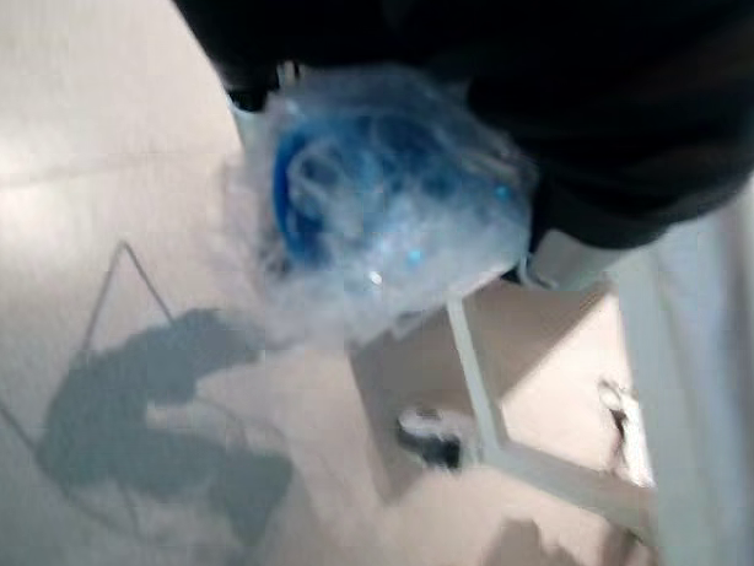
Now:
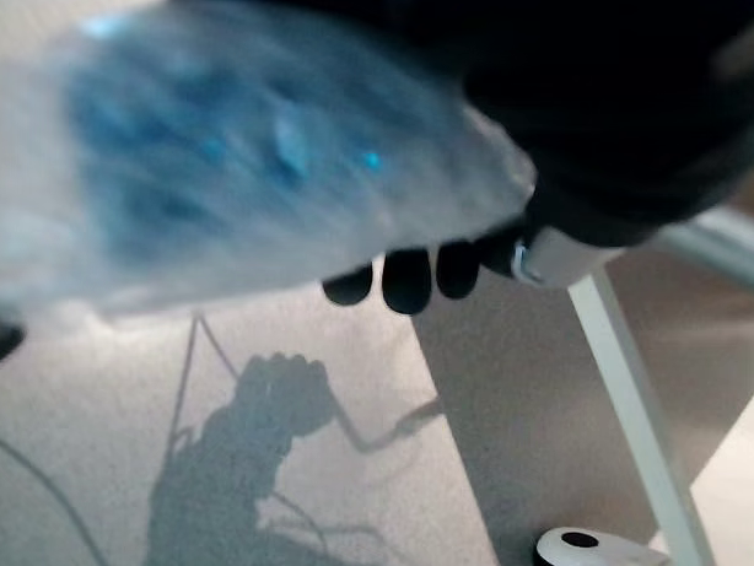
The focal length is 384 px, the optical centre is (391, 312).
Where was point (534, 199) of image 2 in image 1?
on the gripper
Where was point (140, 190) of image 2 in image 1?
moved
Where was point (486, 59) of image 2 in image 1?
on the gripper
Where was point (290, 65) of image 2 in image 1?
moved
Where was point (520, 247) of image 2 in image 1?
on the gripper
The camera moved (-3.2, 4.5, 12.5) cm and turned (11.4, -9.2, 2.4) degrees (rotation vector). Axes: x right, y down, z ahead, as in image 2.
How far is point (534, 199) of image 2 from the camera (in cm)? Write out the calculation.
Match in image 1: it moves with the camera, so can't triangulate
Depth by eye ≈ 8.2 cm
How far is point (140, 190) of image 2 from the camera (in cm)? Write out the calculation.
Match in image 1: it moved, so can't triangulate
Depth by eye ≈ 9.3 cm
